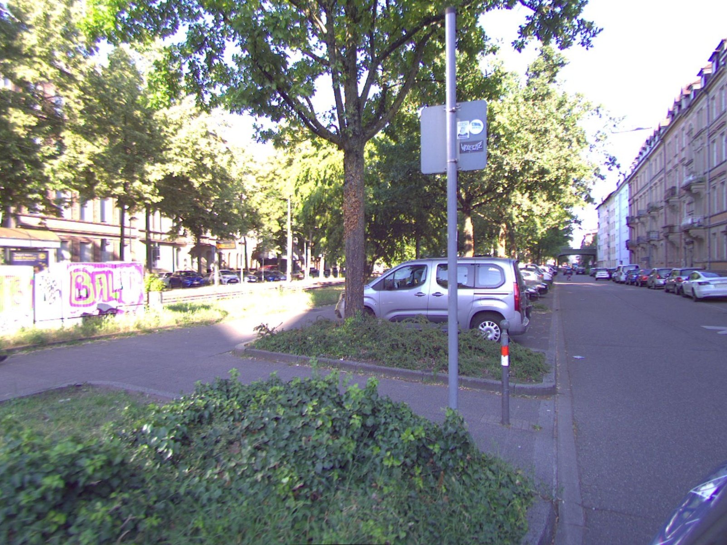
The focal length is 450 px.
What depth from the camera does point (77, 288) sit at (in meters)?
9.01

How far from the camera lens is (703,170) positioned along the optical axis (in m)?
39.4

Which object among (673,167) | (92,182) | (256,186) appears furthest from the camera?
(673,167)

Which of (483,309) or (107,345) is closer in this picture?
(107,345)

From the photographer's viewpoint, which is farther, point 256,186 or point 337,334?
point 256,186

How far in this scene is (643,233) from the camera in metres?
65.7

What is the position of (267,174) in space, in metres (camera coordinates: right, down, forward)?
(-10.11, -9.90, 46.74)

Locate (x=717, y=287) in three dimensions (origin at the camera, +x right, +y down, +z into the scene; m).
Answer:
(16.06, 0.65, 21.30)

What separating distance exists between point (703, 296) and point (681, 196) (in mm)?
31806

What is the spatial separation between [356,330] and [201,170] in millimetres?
23768

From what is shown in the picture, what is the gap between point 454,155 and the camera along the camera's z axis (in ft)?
9.56

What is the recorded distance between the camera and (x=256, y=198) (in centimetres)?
4415

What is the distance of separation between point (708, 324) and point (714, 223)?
1282 inches

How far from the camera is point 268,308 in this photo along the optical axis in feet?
46.4

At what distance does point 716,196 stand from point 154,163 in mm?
42441

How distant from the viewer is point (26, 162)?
17.0 meters

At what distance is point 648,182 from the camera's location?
216ft

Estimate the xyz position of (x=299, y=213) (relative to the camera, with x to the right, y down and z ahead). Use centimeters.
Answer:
(-348, -311, 2438)

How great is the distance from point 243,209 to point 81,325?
3837 cm

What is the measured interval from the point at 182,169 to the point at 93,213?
19729mm

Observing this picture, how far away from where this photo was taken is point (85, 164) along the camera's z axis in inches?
819

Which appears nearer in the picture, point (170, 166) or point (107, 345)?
point (107, 345)

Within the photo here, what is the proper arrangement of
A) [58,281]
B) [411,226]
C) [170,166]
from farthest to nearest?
[411,226] → [170,166] → [58,281]
